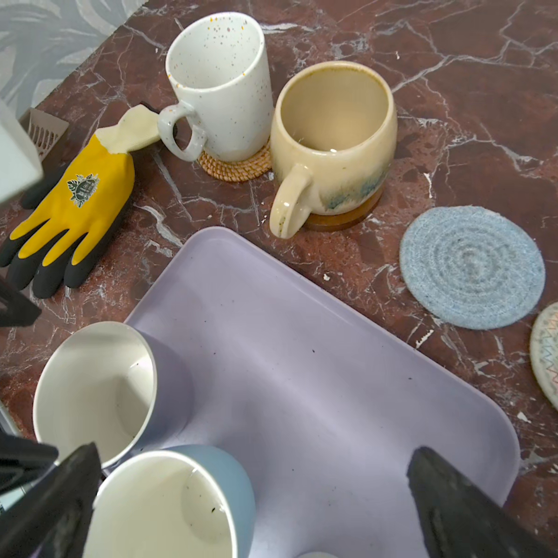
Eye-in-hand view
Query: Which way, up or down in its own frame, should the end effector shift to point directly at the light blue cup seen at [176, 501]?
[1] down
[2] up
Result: 1
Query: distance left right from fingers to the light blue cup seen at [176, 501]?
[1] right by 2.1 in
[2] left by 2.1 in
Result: 2
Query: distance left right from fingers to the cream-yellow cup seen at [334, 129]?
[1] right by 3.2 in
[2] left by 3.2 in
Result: 1
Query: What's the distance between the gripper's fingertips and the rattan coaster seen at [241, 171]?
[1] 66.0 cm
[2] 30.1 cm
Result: 2
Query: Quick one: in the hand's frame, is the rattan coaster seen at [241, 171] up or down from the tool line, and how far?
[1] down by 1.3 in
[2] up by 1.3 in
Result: 2
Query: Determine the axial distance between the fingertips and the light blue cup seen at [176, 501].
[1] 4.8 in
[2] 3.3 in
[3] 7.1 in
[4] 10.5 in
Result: 2
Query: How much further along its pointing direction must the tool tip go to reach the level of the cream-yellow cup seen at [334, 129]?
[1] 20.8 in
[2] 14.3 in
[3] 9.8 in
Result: 3
